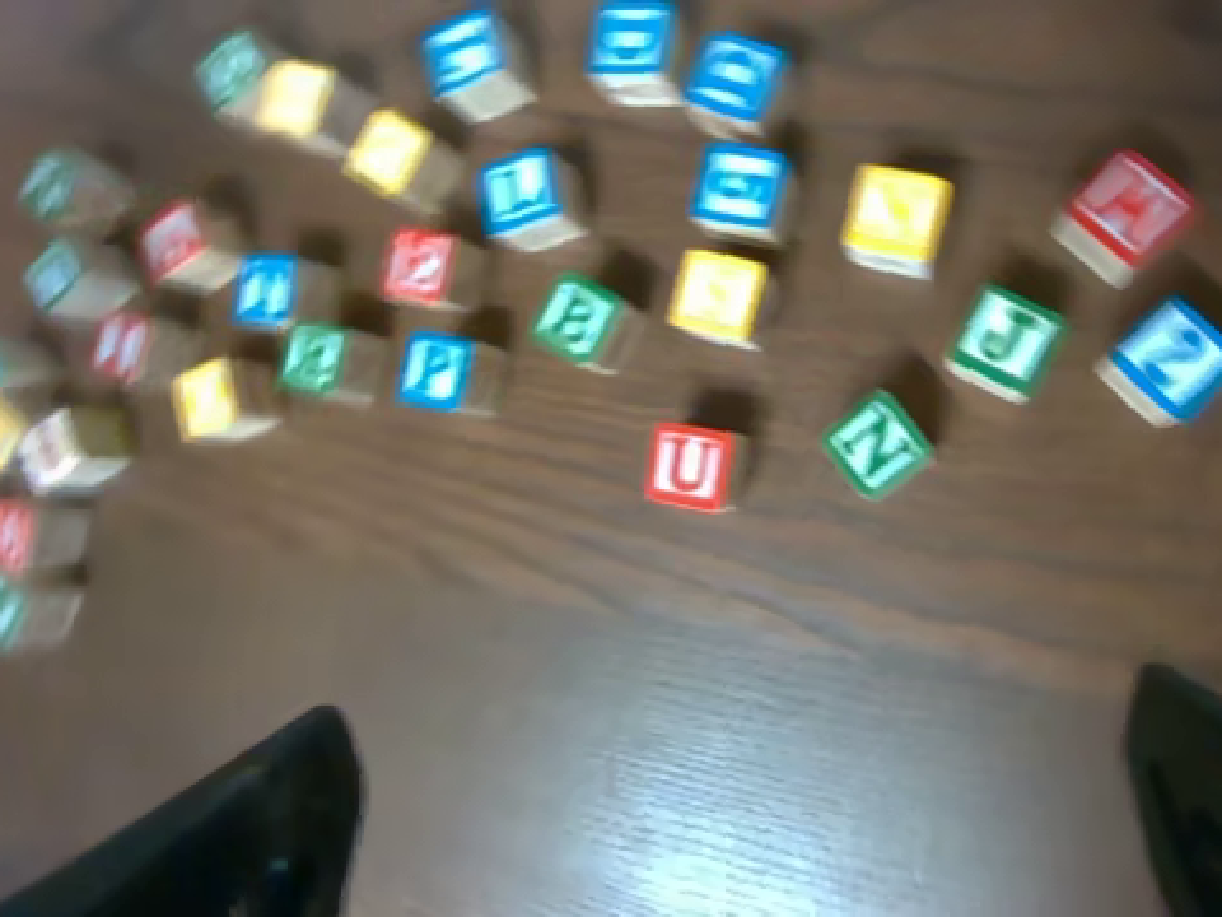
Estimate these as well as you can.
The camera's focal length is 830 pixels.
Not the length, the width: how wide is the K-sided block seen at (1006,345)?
31 mm
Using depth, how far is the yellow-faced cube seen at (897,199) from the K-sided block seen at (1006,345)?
65 mm
